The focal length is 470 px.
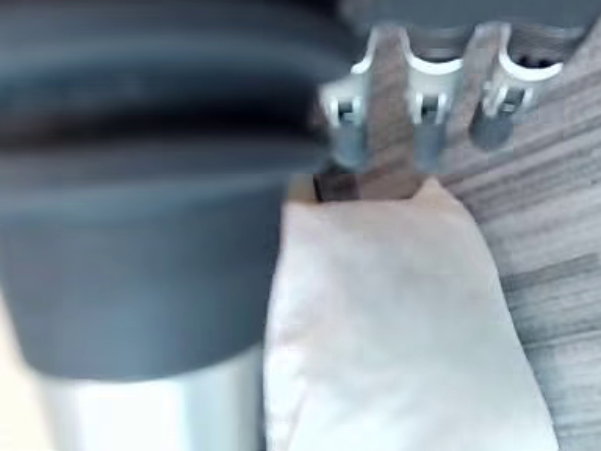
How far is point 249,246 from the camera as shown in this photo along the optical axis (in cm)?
6.4

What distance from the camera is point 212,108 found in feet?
0.179

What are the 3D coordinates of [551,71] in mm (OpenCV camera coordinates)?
(63, -39, 117)

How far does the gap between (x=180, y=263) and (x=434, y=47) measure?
0.084 metres

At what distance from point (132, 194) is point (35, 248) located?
0.050 feet

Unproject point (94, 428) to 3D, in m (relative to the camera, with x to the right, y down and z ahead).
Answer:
(-0.031, 0.031, 0.072)

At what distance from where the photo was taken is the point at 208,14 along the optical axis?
0.049 metres

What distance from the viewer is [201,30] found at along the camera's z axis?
0.049 metres

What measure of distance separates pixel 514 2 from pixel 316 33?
34mm

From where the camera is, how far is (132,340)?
65 mm

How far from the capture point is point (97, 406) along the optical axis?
70 mm

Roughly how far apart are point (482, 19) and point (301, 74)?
0.033m

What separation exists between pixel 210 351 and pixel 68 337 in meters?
0.018

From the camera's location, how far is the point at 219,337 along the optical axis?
0.068m

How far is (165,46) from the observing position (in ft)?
0.159

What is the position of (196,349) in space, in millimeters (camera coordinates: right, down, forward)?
(-15, 18, 67)

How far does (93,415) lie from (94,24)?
5.4cm

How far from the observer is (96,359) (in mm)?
66
